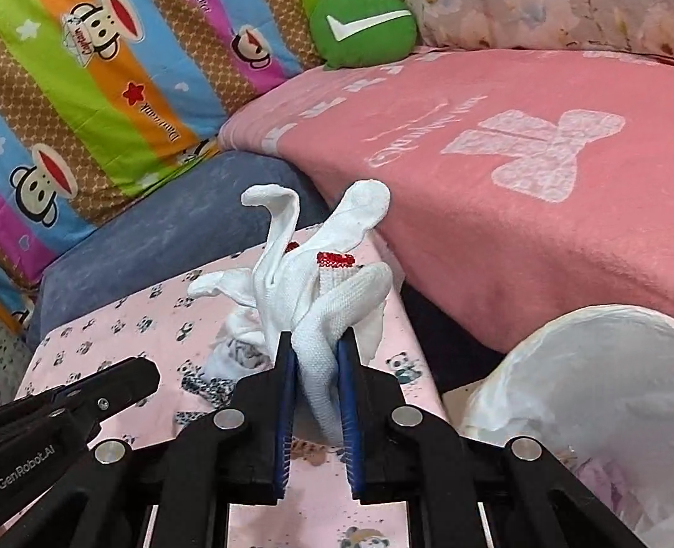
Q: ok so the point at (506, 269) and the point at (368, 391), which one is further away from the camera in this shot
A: point at (506, 269)
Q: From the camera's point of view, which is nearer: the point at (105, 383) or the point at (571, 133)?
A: point at (105, 383)
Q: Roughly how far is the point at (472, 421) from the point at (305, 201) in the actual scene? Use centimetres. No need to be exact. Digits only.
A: 68
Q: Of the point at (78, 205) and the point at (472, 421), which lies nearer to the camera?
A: point at (472, 421)
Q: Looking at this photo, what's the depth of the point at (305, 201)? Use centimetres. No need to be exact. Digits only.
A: 86
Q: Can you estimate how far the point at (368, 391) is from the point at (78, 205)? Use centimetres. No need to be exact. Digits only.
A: 108
